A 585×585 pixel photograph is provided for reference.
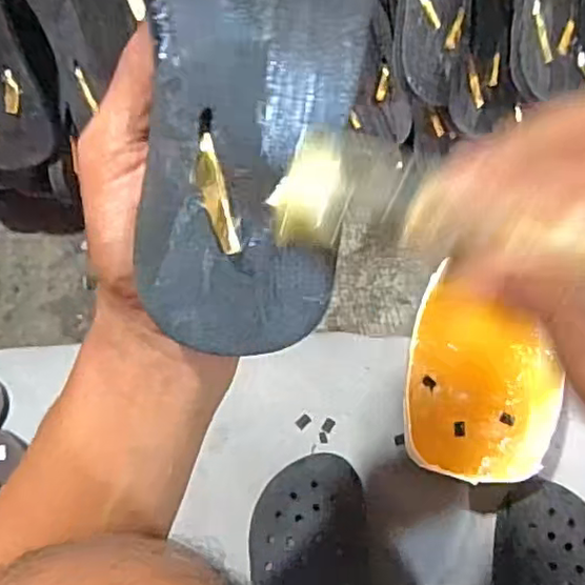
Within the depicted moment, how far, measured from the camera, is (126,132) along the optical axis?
0.750 feet

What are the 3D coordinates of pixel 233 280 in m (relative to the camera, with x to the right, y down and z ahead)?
(-0.019, -0.003, 0.232)

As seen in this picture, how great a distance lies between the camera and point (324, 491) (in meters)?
0.553

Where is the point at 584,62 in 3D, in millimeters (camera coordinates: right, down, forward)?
(245, -192, 520)

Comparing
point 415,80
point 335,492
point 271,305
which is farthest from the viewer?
point 335,492

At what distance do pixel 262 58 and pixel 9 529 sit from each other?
0.210m

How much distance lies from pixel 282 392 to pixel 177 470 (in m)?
0.348

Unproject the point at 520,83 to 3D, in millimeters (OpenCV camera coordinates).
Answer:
(178, -161, 488)

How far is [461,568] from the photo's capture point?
1.827 ft

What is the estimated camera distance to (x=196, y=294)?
0.748 feet

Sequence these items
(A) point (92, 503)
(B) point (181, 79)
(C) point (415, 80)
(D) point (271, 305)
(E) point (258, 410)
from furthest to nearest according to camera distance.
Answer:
(E) point (258, 410)
(C) point (415, 80)
(A) point (92, 503)
(D) point (271, 305)
(B) point (181, 79)

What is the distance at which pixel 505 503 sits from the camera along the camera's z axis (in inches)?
21.51

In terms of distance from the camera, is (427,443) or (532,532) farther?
(427,443)

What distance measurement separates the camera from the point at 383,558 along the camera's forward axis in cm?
57.3

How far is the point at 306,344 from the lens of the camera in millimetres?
633

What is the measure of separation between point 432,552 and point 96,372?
42.2 centimetres

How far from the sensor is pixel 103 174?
0.753 ft

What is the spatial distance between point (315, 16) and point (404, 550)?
49.1 cm

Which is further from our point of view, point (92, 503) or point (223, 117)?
point (92, 503)

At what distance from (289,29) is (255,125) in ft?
0.108

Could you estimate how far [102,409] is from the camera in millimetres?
265

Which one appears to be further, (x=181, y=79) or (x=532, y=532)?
(x=532, y=532)

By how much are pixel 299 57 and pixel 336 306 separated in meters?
0.423
